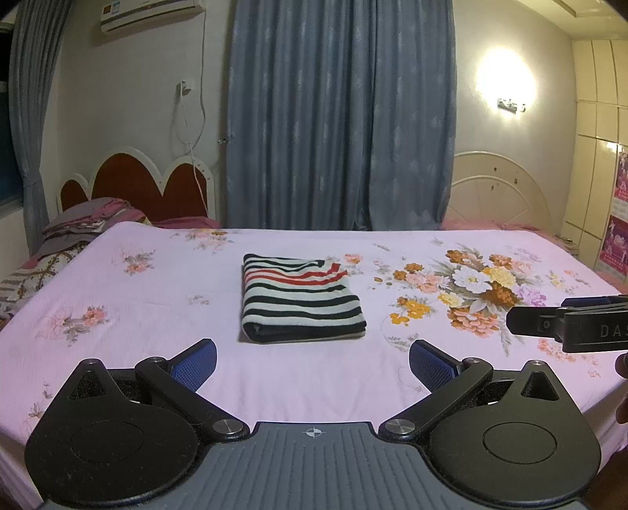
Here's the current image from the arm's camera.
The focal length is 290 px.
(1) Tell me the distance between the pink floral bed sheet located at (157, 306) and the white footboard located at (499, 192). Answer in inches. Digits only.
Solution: 101.1
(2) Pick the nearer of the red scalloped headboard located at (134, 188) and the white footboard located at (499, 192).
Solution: red scalloped headboard
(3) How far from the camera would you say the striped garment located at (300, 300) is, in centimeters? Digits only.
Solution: 54.7
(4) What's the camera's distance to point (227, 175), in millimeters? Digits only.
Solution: 1853
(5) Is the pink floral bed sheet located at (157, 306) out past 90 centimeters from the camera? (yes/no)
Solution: No
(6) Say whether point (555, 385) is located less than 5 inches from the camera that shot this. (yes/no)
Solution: Yes
